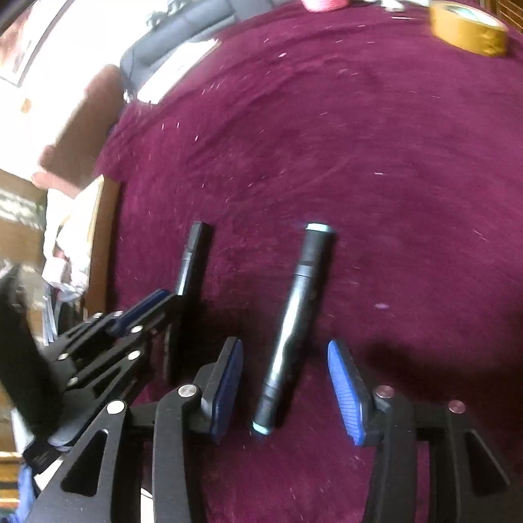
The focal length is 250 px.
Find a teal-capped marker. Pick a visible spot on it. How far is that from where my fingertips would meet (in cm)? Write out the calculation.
Where the fingertips would meet: pixel (285, 347), depth ≈ 12.9 cm
Teal-capped marker: pixel (300, 311), depth ≈ 15.5 cm
Forward = object depth - fingertip depth = 15.5 - 12.9 = 2.6 cm
Right of the fingertips ≈ 1.0 cm
Down from the fingertips ≈ -1.6 cm
Straight-line distance = sqrt(forward^2 + right^2 + down^2) = sqrt(2.6^2 + 1.0^2 + (-1.6)^2) = 3.2 cm
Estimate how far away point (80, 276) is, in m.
0.26
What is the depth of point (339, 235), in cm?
16.8
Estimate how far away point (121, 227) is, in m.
0.30
